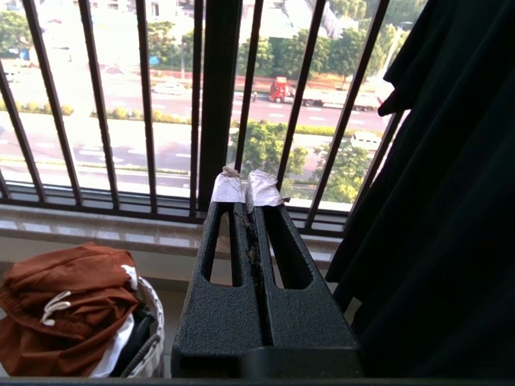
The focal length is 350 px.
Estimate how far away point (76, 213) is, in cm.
119.0
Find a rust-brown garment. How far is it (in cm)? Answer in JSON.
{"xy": [42, 350], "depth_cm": 69.9}
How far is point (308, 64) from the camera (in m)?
0.814
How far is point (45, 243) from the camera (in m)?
1.198
